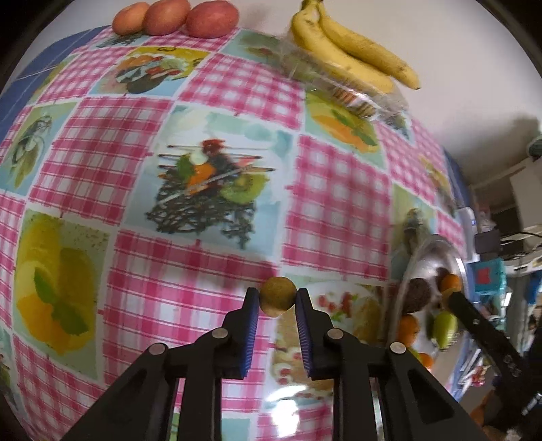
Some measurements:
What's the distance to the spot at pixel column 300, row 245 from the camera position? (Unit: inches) Approximately 6.5 inches
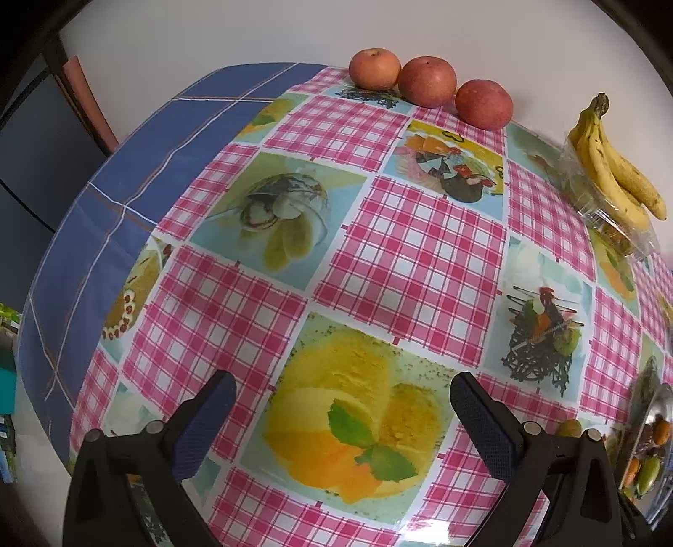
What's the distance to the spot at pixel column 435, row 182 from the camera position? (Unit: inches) Approximately 8.0 inches
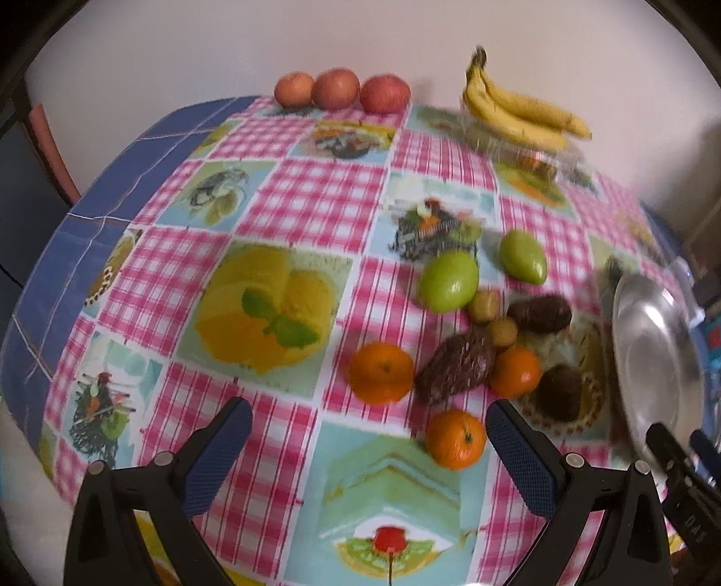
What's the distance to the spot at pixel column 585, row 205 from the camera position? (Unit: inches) Approximately 11.6 inches
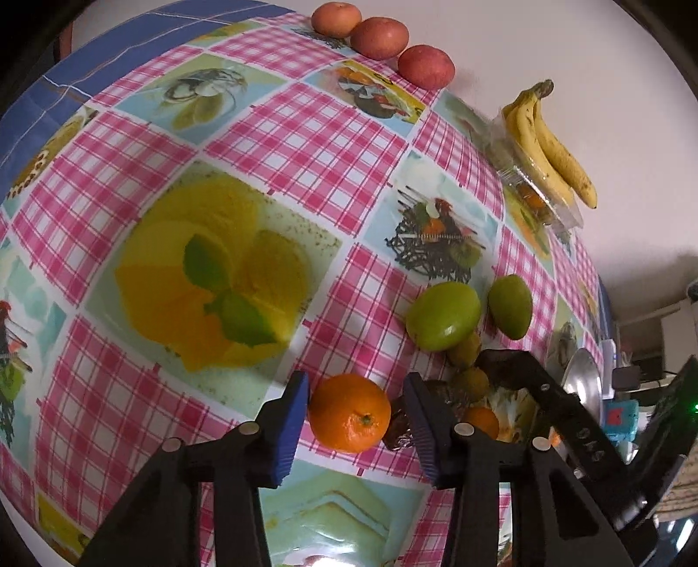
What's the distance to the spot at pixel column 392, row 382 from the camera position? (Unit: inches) Approximately 6.2 inches
